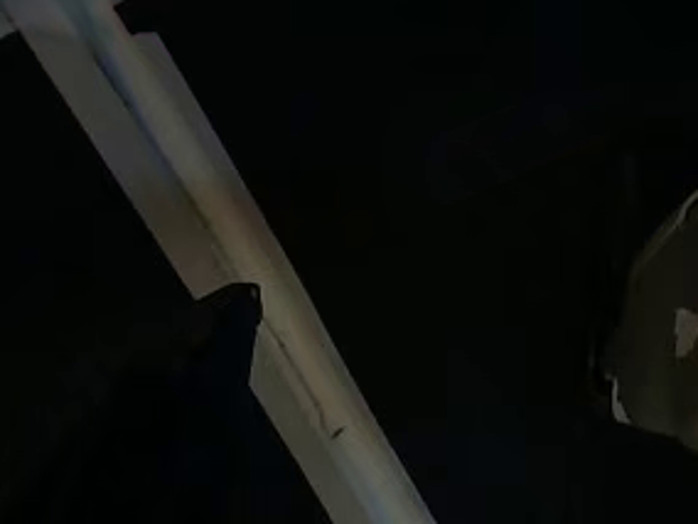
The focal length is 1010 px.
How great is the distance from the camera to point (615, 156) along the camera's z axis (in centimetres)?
58.3

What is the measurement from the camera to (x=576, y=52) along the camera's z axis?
574 millimetres

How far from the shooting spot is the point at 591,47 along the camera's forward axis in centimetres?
57.2

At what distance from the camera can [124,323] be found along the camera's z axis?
0.635 meters

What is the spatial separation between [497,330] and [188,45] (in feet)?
0.825

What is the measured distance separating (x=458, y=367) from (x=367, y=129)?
0.514 feet

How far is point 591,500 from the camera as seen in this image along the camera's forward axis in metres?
0.626

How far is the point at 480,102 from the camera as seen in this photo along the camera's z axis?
587 mm

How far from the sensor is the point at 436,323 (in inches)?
24.31

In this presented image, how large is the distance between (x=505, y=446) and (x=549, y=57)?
0.240 m

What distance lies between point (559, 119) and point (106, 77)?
0.877ft

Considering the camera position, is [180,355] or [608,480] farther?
[608,480]

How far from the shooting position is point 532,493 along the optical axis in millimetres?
629

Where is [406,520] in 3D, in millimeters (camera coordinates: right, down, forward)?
(38, 163, 643)

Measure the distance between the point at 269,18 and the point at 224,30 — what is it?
0.088 ft

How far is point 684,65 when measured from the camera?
1.858 ft

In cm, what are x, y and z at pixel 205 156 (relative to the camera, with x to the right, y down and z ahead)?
(-8.4, -6.3, 60.6)

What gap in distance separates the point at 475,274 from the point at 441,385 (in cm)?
7.3

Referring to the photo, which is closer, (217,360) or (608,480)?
(217,360)

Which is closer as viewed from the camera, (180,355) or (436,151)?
(180,355)

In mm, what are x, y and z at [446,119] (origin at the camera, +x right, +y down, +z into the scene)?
(59, -85, 591)
